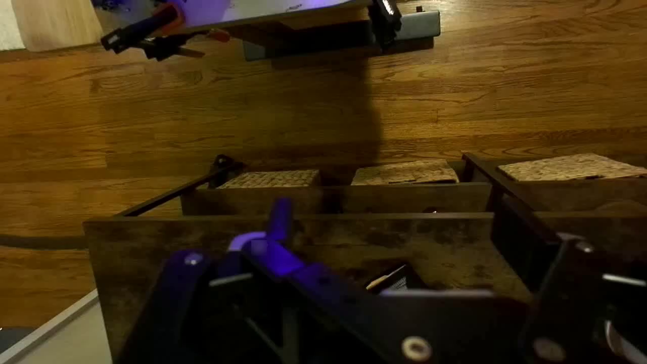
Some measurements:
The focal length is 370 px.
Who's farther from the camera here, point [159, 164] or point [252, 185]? point [159, 164]
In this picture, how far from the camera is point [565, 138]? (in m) 1.30
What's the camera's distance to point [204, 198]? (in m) 1.10
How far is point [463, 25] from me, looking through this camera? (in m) 1.26
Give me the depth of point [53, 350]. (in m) 1.01
